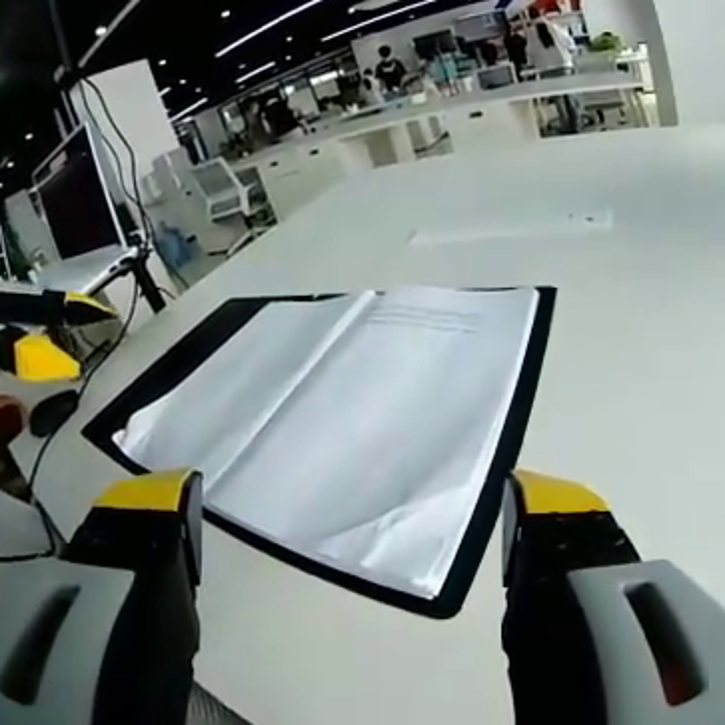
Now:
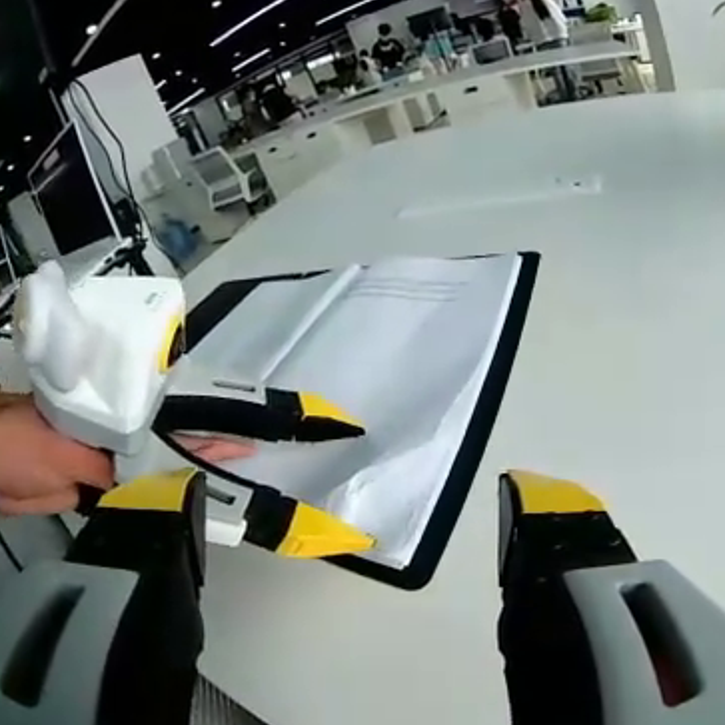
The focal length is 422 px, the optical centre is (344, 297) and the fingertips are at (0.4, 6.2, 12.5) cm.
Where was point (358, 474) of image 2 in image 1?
[391, 512]
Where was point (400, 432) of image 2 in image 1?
[426, 463]
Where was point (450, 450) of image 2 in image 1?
[476, 483]
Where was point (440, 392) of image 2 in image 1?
[463, 424]
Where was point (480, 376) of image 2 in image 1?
[502, 409]
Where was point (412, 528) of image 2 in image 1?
[440, 560]
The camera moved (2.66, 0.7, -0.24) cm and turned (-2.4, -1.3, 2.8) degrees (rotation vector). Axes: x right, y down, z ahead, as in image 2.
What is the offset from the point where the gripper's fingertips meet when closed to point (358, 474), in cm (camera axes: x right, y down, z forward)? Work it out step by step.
In image 1: (391, 512)
Lens distortion: too large to triangulate
Depth by eye: about 23.1 cm
Right of the camera: about 0.8 cm
Down from the camera: about 10.3 cm
From the fingertips = (right, down, depth) - fingertips = (0.8, 10.3, 23.1) - (0.4, 6.2, 12.5) = (0.4, 4.1, 10.6) cm
Between the fingers? no
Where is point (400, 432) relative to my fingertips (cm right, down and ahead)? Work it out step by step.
In image 1: (426, 463)
Lens distortion: too large to triangulate
Depth by eye: about 25.1 cm
Right of the camera: about 3.5 cm
Down from the camera: about 8.4 cm
From the fingertips = (right, down, depth) - fingertips = (3.5, 8.4, 25.1) - (0.4, 6.2, 12.5) = (3.1, 2.2, 12.6) cm
Between the fingers? no
